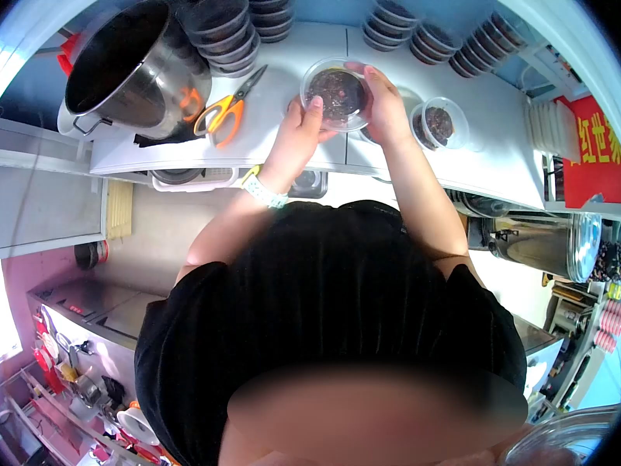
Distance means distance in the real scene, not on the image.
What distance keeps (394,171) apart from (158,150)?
20.03 inches

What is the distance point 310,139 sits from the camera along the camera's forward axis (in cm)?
29.6

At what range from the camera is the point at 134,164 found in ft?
1.524

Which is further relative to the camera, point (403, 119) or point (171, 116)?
point (171, 116)

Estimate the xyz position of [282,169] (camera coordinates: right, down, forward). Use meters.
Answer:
(-0.036, -0.084, 0.306)

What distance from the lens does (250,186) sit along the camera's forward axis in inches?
12.46

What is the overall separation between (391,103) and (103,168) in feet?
2.300

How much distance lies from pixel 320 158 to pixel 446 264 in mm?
305

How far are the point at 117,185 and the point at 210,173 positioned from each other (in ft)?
2.814

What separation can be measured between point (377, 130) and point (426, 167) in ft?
0.288

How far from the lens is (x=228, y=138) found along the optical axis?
445mm

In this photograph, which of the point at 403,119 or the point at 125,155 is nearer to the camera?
the point at 403,119

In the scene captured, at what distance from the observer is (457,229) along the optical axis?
1.065ft

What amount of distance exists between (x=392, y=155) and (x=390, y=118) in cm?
5.6

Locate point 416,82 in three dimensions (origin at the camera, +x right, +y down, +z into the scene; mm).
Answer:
(253, -348, 436)

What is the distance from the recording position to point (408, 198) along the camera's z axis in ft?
1.104

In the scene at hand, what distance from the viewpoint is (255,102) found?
0.442 metres

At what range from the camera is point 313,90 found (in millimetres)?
309

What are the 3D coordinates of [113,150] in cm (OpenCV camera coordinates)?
(-50.9, -21.9, 43.7)

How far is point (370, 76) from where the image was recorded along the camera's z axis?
0.888 feet
